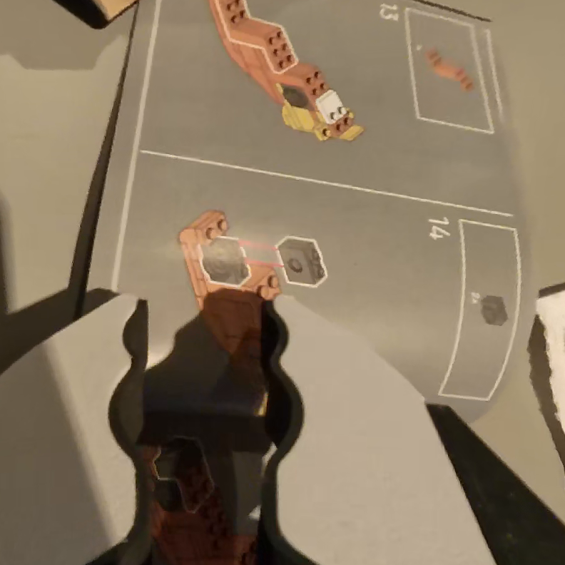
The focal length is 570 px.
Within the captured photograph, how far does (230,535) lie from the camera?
16.5cm

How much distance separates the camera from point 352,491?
0.255ft

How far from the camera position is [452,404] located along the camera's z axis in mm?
173

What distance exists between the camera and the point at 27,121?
0.542 ft

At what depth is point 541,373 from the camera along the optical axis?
0.807 feet
